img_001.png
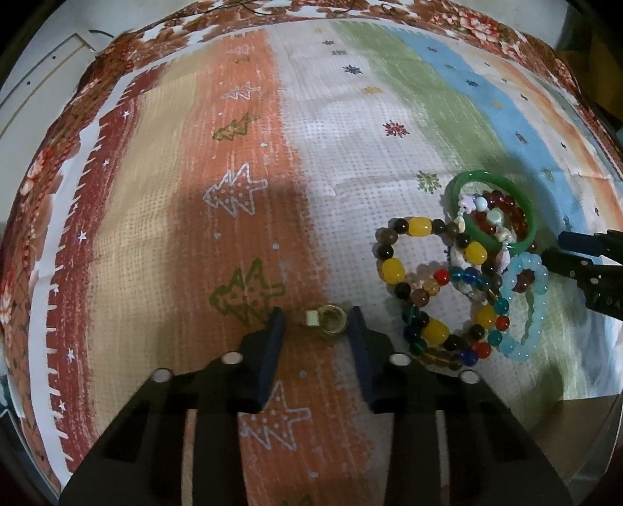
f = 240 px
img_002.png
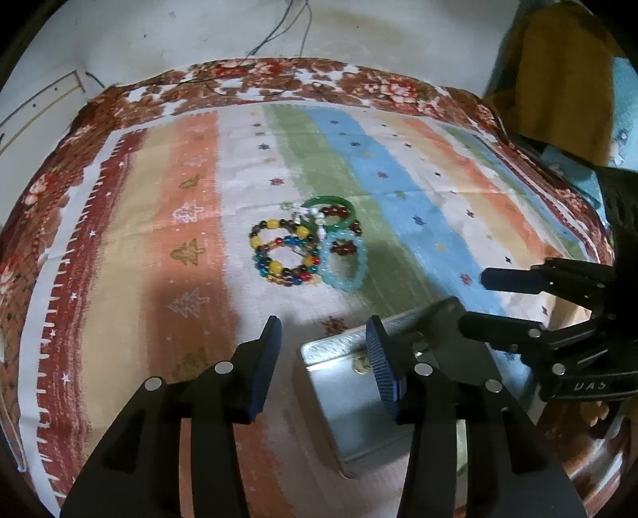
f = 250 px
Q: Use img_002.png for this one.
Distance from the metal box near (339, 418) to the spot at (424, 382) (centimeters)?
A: Approx. 14.0 cm
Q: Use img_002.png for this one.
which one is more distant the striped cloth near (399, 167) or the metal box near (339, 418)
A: The striped cloth
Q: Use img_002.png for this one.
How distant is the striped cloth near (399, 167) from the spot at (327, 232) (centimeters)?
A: Approx. 26.6 cm
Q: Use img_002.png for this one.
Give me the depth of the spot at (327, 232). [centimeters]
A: Approx. 28.3 cm
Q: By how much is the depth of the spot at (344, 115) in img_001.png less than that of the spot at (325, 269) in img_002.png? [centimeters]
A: 8.9 cm
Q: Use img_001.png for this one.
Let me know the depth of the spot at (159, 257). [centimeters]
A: Approx. 13.2 cm
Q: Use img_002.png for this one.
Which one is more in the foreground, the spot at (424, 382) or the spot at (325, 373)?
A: The spot at (424, 382)
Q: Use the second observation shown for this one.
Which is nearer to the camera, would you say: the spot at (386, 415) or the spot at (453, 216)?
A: The spot at (386, 415)
